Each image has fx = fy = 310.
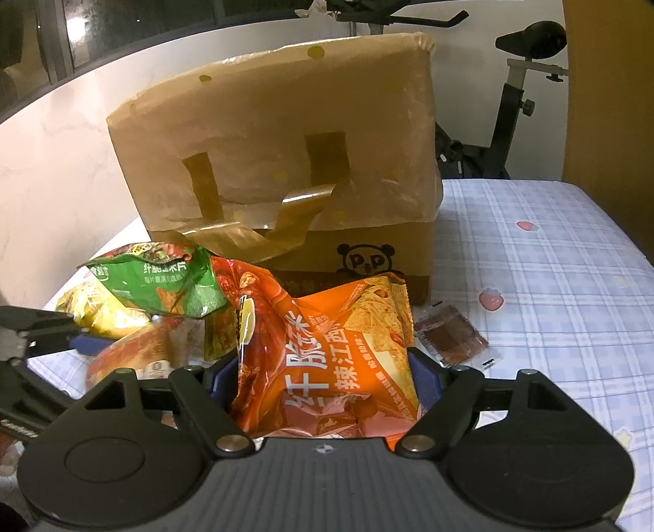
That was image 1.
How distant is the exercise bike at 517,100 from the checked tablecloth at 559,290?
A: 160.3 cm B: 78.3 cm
B
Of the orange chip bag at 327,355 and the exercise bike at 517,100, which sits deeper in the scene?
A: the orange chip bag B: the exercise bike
B
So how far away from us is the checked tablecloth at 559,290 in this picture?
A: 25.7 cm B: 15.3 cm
A
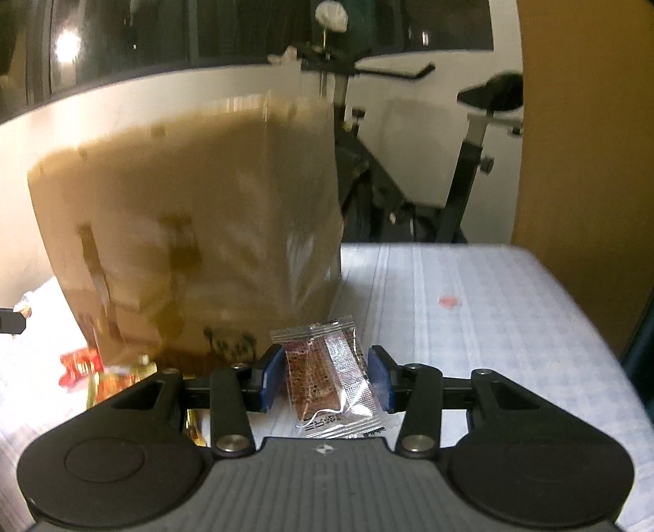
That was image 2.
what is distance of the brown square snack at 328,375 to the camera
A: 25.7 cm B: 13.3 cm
B
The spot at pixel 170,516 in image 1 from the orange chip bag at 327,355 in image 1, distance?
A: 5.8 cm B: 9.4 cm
B
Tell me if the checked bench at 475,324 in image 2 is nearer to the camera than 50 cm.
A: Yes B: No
A
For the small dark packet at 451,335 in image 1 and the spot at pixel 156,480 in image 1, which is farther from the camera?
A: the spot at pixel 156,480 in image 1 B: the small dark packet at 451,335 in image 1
B
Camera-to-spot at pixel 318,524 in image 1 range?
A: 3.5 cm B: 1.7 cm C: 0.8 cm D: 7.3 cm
A
